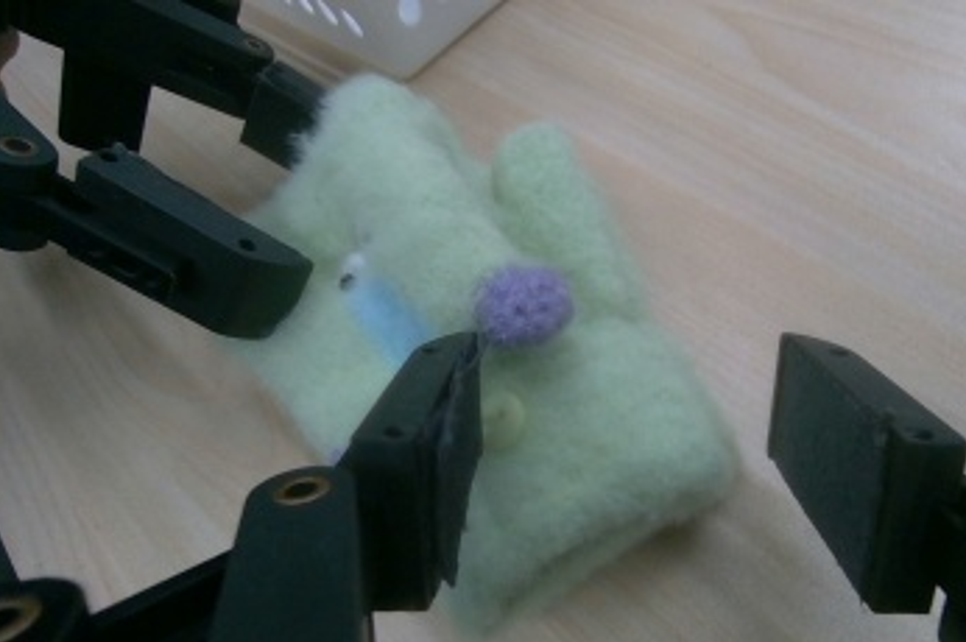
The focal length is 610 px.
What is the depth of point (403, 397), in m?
0.072
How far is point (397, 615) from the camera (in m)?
0.131
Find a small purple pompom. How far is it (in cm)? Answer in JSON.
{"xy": [526, 300], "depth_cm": 10.4}
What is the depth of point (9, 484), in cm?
16.8
